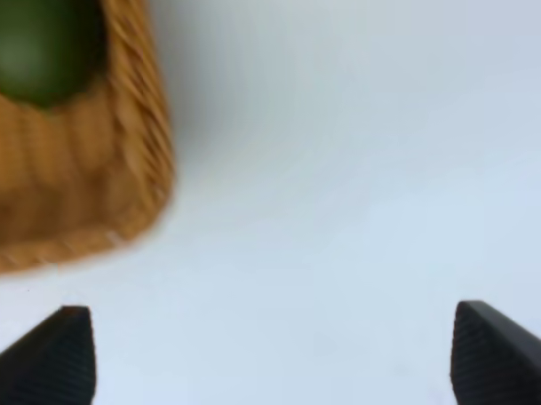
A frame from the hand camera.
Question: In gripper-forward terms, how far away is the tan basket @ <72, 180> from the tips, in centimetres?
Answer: 16.4

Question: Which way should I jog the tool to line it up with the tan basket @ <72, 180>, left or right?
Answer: left

